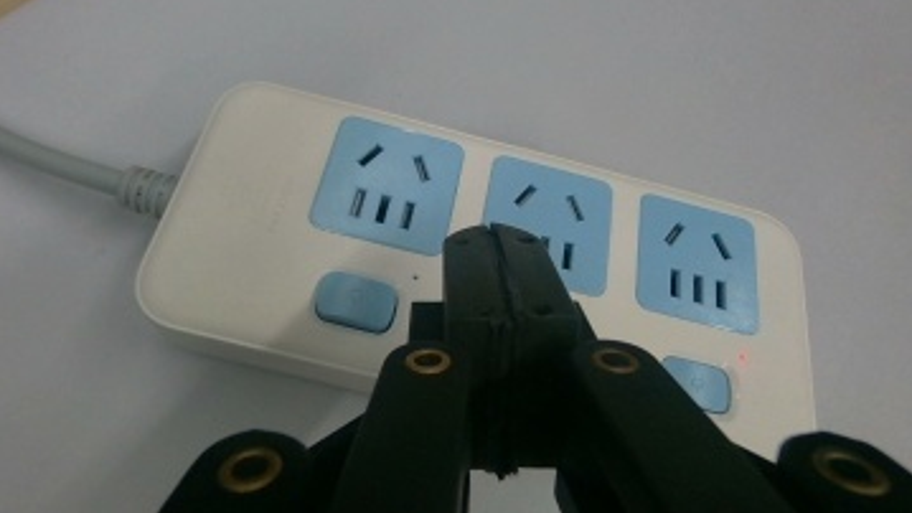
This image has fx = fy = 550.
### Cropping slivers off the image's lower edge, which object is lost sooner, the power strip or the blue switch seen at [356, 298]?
The blue switch

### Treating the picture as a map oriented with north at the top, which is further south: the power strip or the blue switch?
The blue switch

